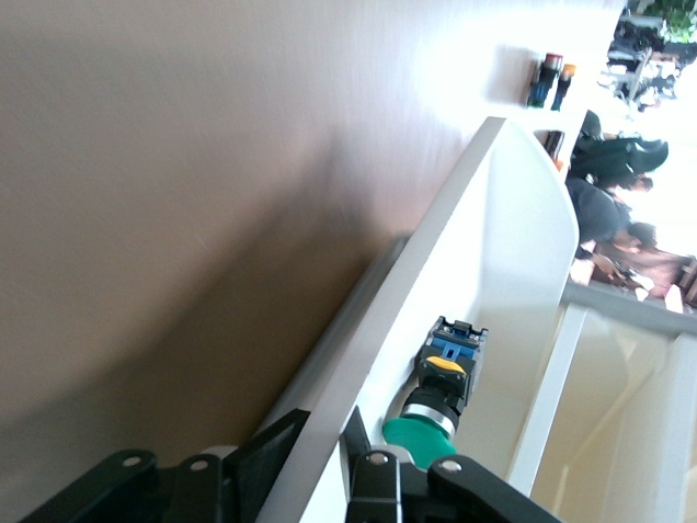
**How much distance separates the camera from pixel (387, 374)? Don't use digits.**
Twenty-one centimetres

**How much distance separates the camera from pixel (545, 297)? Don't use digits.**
Thirty-two centimetres

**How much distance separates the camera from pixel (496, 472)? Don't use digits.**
Thirty-six centimetres

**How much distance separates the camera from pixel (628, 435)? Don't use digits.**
Thirty centimetres

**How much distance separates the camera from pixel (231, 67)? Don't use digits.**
Seventeen centimetres

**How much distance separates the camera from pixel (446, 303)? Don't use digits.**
Twenty-eight centimetres

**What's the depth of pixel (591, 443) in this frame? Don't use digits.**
Thirty-five centimetres

